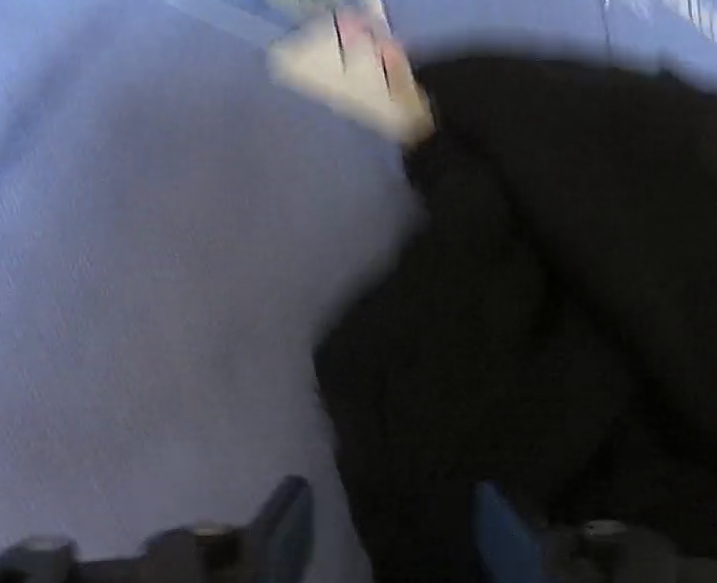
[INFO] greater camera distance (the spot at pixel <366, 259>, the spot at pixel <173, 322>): The spot at pixel <366, 259>
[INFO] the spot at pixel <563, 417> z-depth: 171 mm
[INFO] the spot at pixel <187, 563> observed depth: 89 mm
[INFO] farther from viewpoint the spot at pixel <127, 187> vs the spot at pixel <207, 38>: The spot at pixel <207, 38>
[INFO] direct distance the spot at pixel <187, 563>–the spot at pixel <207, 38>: 222 mm
